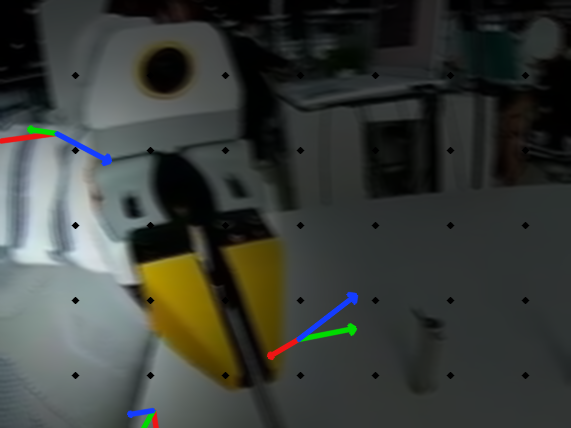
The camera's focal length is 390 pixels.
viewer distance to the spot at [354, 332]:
33 cm.
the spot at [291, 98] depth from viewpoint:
69 cm.
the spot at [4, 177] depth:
23 cm.
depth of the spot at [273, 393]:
28 cm.
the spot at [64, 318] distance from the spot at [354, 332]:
26 cm.
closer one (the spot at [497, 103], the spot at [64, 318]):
The spot at [64, 318].
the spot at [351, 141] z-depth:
212 cm.
